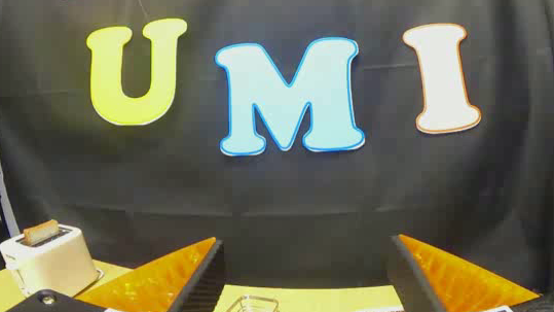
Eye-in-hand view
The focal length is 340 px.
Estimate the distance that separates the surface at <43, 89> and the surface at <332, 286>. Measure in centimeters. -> 103.1
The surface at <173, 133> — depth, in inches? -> 31.3
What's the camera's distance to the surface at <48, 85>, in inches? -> 32.6
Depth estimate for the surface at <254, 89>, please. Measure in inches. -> 30.0
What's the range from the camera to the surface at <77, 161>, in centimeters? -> 84.0
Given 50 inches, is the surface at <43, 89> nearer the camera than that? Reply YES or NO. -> YES
